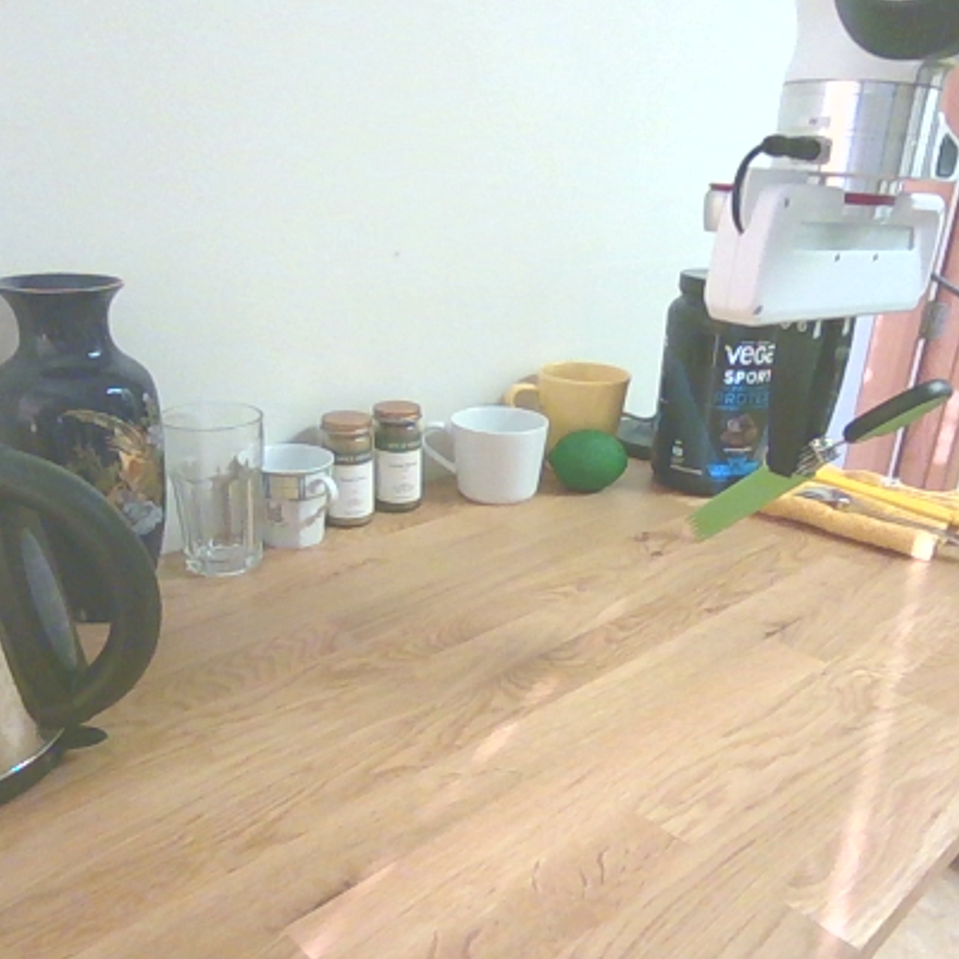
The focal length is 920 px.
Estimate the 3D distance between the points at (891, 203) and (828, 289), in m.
0.06
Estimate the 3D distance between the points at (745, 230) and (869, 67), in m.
0.10
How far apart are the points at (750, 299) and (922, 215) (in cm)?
17.2
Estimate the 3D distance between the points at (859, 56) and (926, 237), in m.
0.15
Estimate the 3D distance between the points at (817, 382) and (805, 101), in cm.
16.1
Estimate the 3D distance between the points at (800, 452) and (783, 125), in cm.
19.4
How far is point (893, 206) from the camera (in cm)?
53.2
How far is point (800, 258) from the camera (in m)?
0.51
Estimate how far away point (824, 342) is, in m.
0.57
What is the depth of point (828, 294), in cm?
54.2
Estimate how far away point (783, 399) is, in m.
0.59
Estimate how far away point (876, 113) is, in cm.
49.2
